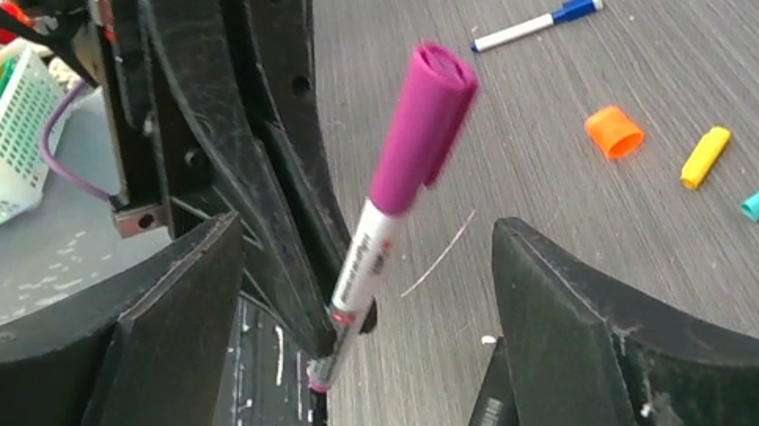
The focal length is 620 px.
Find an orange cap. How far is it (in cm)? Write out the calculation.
Position in the image: (612, 131)
Edge pixels: (594, 113), (630, 149)
Apparent span = sqrt((630 - 594)^2 + (149 - 113)^2) = 51 px
Real span: about 3.5 cm
Depth = focal length * real span / apparent span = 620 * 3.5 / 51 = 42.5 cm
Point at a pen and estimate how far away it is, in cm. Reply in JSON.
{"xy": [440, 84], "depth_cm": 11.2}
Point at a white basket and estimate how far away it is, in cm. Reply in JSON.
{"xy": [0, 181], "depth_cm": 69.9}
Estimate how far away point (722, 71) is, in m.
0.414
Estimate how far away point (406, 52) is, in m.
0.591
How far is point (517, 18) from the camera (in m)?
0.545
